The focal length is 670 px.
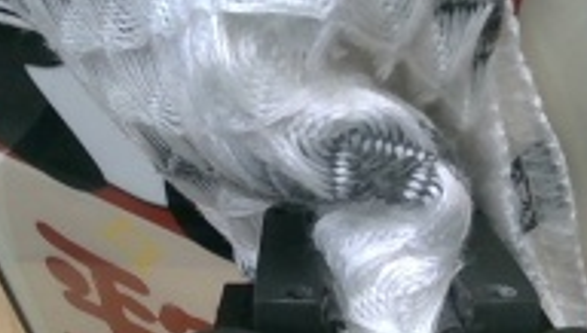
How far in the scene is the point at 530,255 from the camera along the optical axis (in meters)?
0.092

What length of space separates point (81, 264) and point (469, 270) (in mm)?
137

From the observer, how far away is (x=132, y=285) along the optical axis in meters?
0.183

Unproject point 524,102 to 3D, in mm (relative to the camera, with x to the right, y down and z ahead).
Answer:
(28, -8, 82)

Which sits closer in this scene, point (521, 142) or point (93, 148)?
point (521, 142)

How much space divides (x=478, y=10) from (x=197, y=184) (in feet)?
0.138

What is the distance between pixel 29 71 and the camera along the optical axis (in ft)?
0.466

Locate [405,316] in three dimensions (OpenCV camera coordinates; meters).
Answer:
(0.013, 0.018, 0.076)

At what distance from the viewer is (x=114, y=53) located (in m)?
0.084

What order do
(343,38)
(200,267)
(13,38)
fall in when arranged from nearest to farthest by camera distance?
1. (343,38)
2. (13,38)
3. (200,267)

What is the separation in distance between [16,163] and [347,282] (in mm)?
119

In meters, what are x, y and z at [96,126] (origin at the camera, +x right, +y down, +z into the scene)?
(-0.042, -0.008, 0.143)

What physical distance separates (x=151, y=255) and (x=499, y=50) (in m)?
0.113

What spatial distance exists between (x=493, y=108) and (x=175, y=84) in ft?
0.127

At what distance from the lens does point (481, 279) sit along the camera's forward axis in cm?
7.7

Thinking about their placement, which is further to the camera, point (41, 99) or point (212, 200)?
point (41, 99)

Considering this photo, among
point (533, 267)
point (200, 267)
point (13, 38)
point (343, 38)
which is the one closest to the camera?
point (343, 38)

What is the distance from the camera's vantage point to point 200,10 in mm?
73

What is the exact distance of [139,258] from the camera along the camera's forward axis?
171mm

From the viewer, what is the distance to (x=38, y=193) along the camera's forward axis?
0.174m

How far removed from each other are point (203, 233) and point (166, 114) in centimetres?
6.8

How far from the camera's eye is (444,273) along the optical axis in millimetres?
78

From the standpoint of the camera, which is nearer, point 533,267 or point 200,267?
point 533,267
